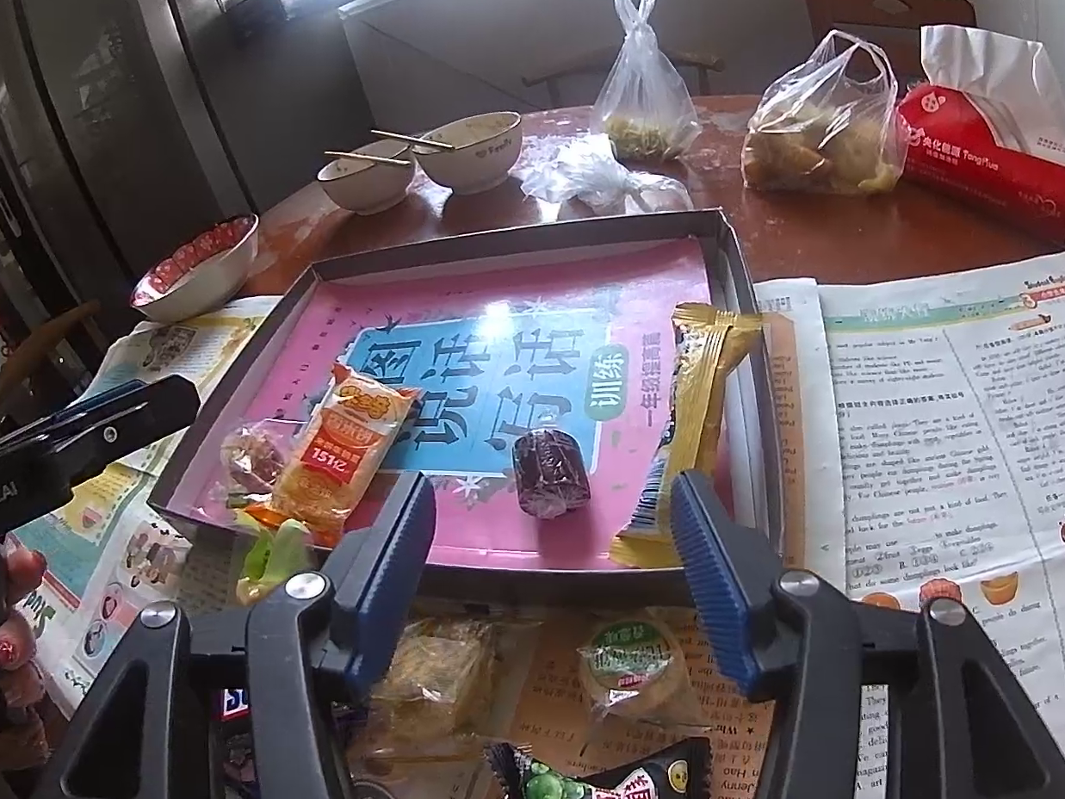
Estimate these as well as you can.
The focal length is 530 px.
Prompt: To grab the orange rice-cracker pack located at x=339, y=451 from the side while staying clear of the long yellow pack located at x=713, y=338, approach from its right or left side, camera's view?
Response: Left

Prompt: If this photo were printed on thin paper and viewed through the back against a light, would the long yellow pack located at x=713, y=338 appear to the left or right of the orange rice-cracker pack located at x=339, y=451?
Response: Left

